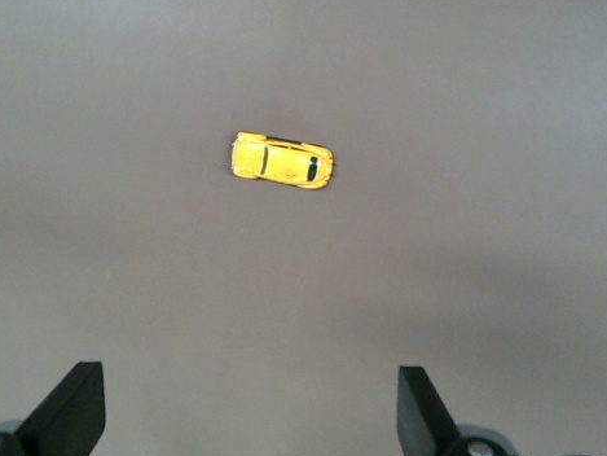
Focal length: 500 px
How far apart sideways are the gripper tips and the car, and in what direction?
right by 0.008 metres
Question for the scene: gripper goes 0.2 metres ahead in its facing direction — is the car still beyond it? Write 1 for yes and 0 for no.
1
